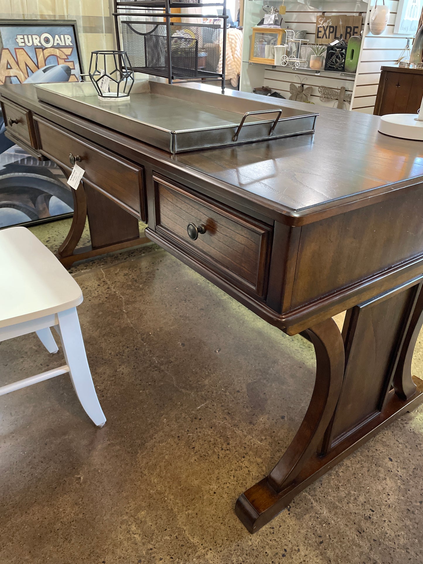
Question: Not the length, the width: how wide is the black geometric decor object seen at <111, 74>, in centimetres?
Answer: Just about 13.6 cm.

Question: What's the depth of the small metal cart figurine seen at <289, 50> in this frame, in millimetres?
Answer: Its depth is about 3121 mm.

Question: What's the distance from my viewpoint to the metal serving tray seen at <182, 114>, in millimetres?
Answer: That's 1512 mm.

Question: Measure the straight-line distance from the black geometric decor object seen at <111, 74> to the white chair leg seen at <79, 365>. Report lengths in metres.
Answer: Roughly 0.998 m.

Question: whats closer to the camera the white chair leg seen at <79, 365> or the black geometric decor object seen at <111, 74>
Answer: The white chair leg is in front.

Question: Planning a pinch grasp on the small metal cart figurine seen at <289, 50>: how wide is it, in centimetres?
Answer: Something like 18.4 cm.

